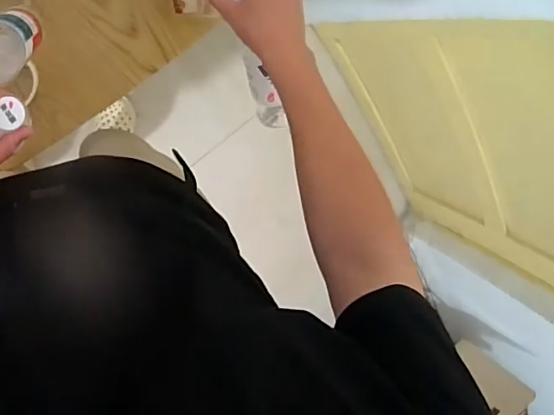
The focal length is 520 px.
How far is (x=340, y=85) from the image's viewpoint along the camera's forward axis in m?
1.780

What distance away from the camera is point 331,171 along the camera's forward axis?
1.564 feet

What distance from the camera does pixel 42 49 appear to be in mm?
664

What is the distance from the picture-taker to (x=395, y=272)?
0.446m

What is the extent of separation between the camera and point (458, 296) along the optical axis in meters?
1.822

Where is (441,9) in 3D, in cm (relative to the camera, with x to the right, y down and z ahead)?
(39.5, -41.0, 104.7)

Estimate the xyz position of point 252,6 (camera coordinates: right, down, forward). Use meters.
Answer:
(-0.016, -0.213, 0.528)

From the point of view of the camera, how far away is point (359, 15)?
133.0 centimetres

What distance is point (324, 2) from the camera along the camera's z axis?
139.2 cm

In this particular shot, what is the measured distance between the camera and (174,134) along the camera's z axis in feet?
4.975

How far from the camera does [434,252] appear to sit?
6.235 ft
